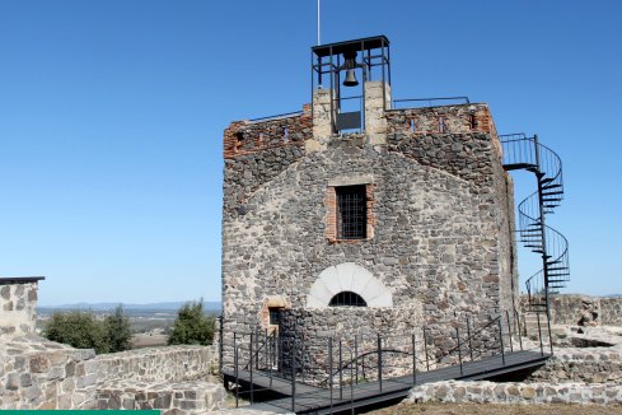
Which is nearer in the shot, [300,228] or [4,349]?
[4,349]

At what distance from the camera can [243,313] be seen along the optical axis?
17.3 m

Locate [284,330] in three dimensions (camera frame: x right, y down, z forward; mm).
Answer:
(-655, 3017, 15205)

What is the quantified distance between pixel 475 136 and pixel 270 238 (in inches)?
241

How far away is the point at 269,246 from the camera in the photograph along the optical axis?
56.7ft

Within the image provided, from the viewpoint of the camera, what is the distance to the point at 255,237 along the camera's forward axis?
17.5 metres

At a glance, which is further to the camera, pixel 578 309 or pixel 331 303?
pixel 578 309

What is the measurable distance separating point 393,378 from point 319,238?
15.3 feet

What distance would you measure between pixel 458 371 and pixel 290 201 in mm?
6508

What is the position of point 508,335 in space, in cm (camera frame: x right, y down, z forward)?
(486, 315, 1524)

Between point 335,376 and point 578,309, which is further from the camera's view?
point 578,309

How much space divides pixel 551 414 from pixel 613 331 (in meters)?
12.0

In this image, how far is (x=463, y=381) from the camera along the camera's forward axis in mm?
11791

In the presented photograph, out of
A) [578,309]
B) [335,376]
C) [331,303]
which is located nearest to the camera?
[335,376]

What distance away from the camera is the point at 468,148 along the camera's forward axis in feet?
50.9

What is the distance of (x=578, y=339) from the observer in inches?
701

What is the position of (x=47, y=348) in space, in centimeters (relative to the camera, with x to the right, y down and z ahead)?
(-325, 174, 765)

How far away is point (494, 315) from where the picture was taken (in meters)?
14.8

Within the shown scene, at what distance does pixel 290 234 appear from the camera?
55.9ft

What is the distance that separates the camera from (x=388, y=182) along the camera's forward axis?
1619 cm

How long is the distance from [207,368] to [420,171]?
8.10 metres

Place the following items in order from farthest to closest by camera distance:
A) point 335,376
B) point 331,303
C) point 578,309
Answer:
point 578,309 → point 331,303 → point 335,376

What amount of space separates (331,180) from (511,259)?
600cm
